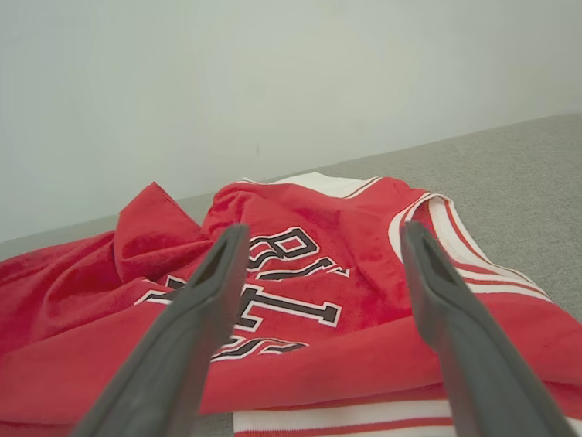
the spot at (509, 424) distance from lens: 6 centimeters
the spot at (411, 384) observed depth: 17 centimeters
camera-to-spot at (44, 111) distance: 68 centimeters
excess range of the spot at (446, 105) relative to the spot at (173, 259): 29 centimeters
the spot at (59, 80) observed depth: 66 centimeters
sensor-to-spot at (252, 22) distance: 58 centimeters
